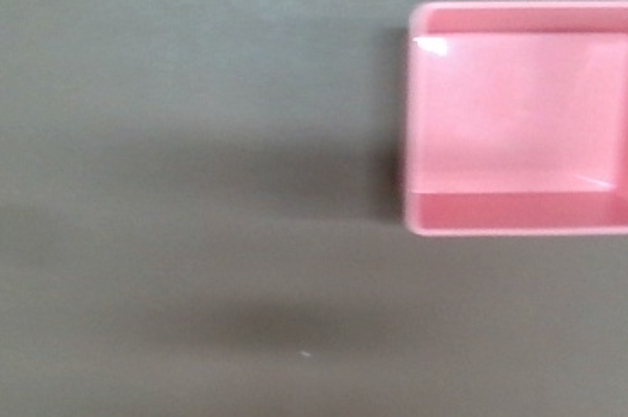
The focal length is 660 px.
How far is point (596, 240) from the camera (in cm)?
40.8
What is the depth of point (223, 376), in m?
0.43
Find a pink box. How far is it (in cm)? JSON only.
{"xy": [560, 117], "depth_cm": 38.2}
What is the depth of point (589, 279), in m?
0.41
